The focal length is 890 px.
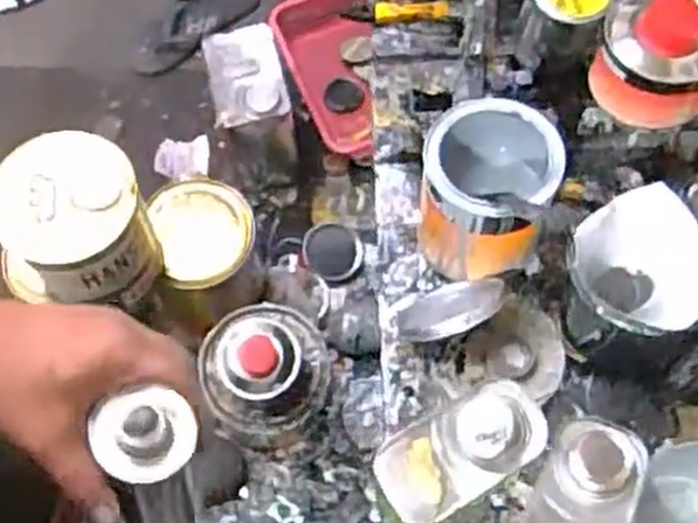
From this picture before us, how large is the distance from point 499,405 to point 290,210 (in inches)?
38.26

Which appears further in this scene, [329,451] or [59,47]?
[59,47]

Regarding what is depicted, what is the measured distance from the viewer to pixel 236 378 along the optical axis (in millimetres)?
1094

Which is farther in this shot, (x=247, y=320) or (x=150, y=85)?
(x=150, y=85)

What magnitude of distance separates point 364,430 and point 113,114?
744 mm

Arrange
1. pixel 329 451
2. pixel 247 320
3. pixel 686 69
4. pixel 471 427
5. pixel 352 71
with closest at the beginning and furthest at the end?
pixel 471 427 → pixel 686 69 → pixel 247 320 → pixel 329 451 → pixel 352 71

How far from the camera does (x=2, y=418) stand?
45.7 centimetres

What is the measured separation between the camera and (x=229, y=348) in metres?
1.095

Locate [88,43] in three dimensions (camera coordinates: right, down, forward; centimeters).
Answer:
(-48.8, -40.7, 165.4)

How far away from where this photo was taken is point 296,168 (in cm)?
154.5

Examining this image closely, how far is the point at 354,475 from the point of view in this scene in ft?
4.364

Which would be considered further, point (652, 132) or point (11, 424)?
point (652, 132)

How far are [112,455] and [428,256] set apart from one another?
0.430 meters

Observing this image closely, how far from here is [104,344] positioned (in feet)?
1.549

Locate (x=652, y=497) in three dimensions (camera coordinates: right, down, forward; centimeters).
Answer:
(22.7, 17.7, 67.2)

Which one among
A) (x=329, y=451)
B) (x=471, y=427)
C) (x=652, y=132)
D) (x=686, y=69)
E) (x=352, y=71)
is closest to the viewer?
(x=471, y=427)

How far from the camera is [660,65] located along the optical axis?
72.9 centimetres

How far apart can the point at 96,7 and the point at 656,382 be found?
134.5 centimetres

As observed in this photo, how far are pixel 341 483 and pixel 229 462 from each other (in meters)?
0.178

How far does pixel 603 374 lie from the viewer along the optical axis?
30.03 inches

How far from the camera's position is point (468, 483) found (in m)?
0.572

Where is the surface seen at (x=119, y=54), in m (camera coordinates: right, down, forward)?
(-0.422, -0.382, 1.631)

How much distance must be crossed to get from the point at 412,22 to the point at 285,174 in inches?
25.69
